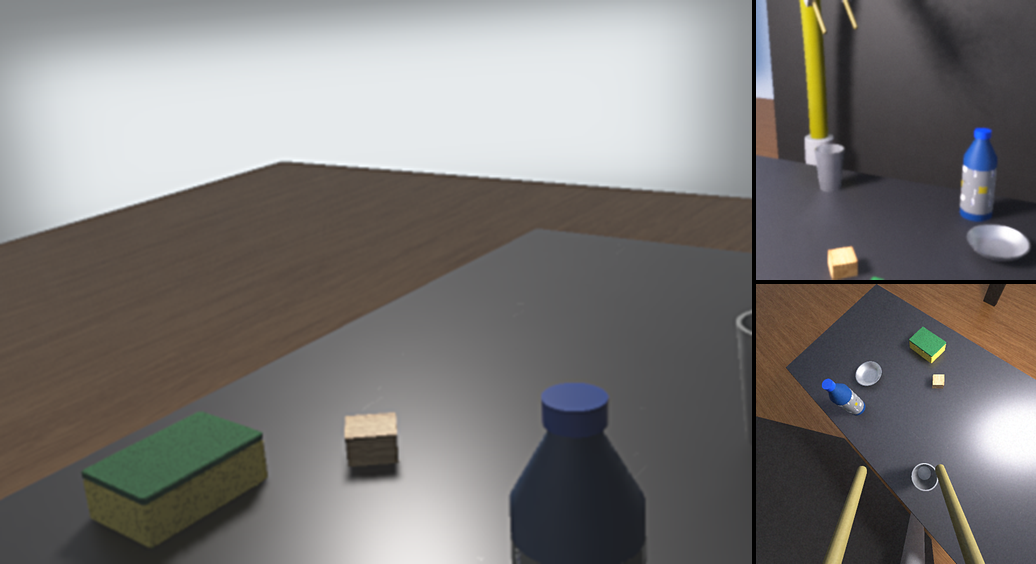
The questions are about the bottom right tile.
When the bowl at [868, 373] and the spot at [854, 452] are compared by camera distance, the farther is the spot at [854, 452].
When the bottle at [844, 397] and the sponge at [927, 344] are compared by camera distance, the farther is the sponge.
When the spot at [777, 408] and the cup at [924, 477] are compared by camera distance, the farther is the spot at [777, 408].
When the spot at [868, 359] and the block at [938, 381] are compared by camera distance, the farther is the spot at [868, 359].
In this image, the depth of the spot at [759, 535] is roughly 0.364 m.
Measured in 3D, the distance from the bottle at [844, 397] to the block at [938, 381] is 0.306 m.
